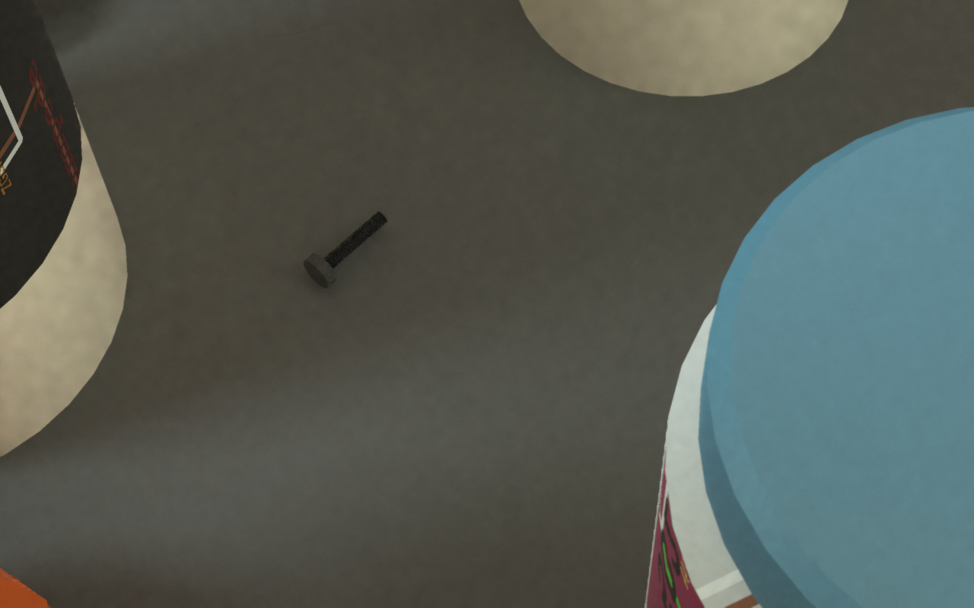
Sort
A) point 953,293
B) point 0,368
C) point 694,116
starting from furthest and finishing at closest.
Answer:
1. point 694,116
2. point 0,368
3. point 953,293

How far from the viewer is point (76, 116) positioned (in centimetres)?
31.6

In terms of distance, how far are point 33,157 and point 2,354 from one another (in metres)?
0.04

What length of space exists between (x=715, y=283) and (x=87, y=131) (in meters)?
0.14

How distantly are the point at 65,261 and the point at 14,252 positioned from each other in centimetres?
1.9

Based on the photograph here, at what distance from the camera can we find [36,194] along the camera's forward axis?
0.29 meters

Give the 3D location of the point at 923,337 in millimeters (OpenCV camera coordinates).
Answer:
(40, 3, 160)

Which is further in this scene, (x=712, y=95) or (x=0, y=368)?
(x=712, y=95)

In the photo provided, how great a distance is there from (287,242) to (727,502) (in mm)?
206

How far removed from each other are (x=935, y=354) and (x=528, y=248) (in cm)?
19.4

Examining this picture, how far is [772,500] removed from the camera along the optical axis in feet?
0.50

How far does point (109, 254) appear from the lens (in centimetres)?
33.5

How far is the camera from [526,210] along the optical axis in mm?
355

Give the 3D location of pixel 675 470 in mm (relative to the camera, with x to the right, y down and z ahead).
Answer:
(19, 17, 175)

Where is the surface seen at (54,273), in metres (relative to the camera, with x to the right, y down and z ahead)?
(-0.077, -0.005, 0.309)

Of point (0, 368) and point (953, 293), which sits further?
point (0, 368)

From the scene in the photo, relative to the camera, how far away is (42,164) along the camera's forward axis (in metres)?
0.29

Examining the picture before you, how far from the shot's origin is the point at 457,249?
35.0cm

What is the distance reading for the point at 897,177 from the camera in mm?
169

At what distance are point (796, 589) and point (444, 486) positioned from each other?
0.579 ft

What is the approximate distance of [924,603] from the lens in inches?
5.77

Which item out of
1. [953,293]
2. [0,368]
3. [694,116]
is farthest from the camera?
[694,116]
